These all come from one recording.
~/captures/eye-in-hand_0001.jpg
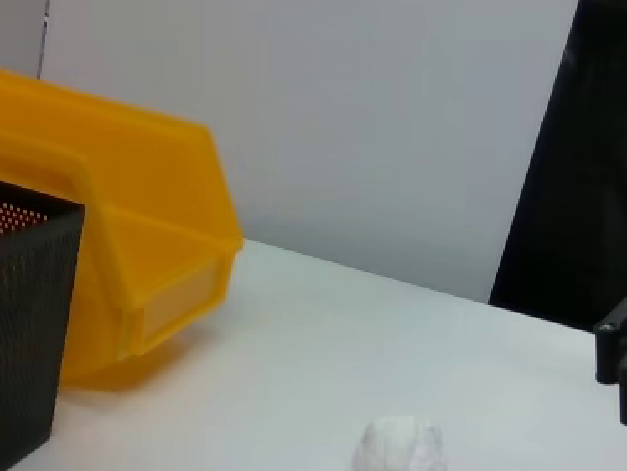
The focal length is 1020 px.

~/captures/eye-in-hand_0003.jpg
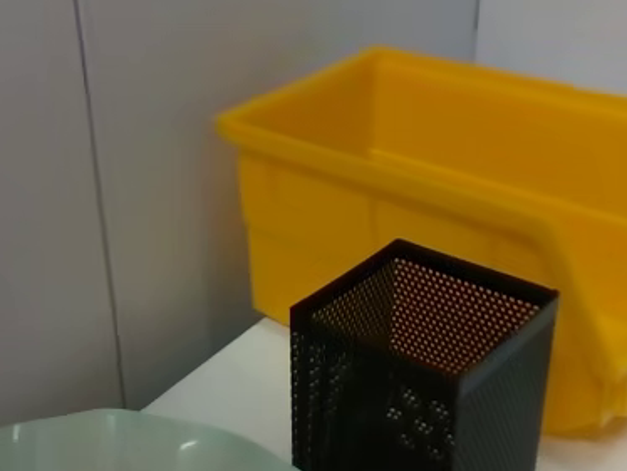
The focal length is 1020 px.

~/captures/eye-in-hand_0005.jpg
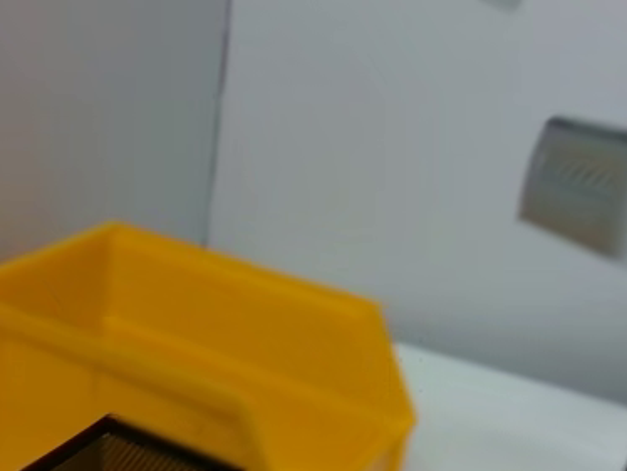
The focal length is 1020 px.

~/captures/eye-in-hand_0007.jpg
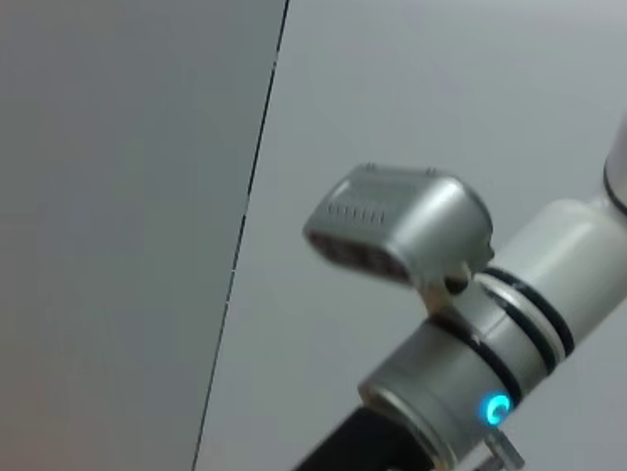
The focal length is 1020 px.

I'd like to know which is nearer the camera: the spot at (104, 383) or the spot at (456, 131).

It's the spot at (104, 383).

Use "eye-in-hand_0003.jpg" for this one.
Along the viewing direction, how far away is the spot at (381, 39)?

The camera is 66.7 cm from the spot at (381, 39).

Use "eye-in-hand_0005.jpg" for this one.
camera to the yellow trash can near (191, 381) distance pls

Estimated at 45.0 cm.

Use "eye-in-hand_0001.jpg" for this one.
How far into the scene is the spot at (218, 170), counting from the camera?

The depth is 57.4 cm.

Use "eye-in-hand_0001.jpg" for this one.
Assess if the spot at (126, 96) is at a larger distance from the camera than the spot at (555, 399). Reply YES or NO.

YES

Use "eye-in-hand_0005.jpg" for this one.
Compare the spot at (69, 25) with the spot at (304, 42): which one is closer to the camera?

The nearer one is the spot at (69, 25).

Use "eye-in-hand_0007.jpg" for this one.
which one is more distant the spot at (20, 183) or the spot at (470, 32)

The spot at (470, 32), it's more distant.

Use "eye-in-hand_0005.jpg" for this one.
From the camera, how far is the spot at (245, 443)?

Roughly 44.4 cm from the viewpoint.

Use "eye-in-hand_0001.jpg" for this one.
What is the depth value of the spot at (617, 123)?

Close to 184.8 cm.

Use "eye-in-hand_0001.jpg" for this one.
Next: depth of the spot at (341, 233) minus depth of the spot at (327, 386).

by 27.4 cm

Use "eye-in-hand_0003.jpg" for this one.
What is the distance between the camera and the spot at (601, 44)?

75.7 cm or so.

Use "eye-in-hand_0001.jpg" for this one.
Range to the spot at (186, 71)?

The spot at (186, 71) sits about 81.6 cm away.

